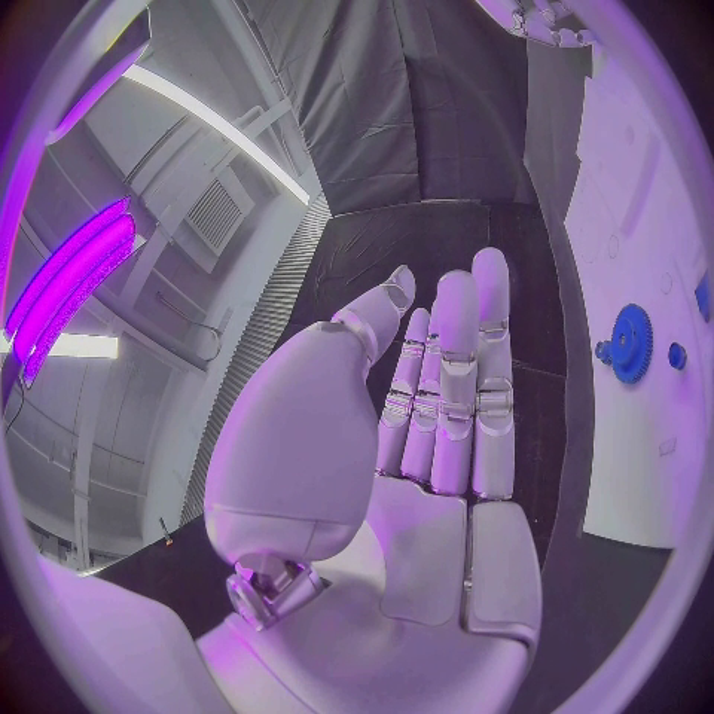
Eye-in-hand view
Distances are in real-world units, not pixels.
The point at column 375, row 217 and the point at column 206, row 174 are 58 in apart.
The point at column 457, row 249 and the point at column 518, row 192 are 19 in apart.
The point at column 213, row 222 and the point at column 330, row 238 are 49 in apart.
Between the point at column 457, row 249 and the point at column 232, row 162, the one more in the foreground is the point at column 457, row 249.
